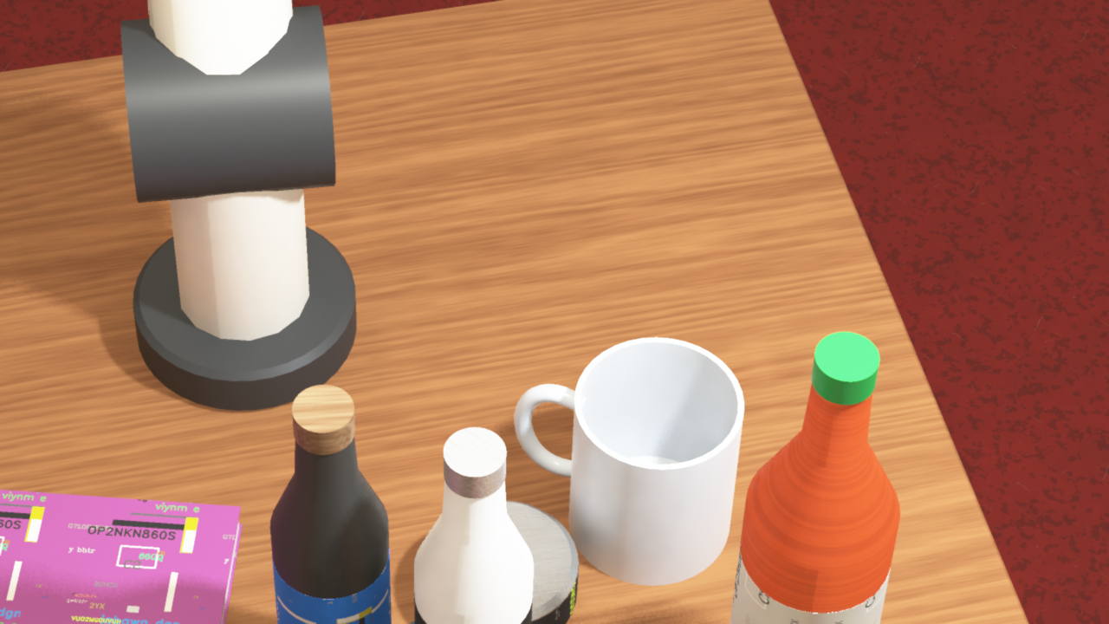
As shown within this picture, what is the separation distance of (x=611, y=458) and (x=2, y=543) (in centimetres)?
34.5

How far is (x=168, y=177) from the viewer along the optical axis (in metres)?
1.541

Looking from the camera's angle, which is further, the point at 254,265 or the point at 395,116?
the point at 395,116

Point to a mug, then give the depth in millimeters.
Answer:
[653,425], 1639 millimeters

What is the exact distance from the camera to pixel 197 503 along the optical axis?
1.612 meters

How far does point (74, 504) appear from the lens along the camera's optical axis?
5.279ft

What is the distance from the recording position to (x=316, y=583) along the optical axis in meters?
1.444

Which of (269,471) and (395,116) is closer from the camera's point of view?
(269,471)

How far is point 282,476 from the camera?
164.8 cm

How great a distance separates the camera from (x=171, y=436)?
1.665 meters

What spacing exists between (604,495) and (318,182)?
231 millimetres

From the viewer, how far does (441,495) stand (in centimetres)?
164.2

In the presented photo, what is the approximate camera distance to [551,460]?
5.323 ft

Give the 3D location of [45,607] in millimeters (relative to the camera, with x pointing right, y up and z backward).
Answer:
(-277, -161, -1563)

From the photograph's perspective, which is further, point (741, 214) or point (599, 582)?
point (741, 214)

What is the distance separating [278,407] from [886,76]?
1287mm

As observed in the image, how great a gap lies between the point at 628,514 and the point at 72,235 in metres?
0.425

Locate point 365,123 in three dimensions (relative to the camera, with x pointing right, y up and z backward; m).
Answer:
(-0.121, 0.121, -1.836)
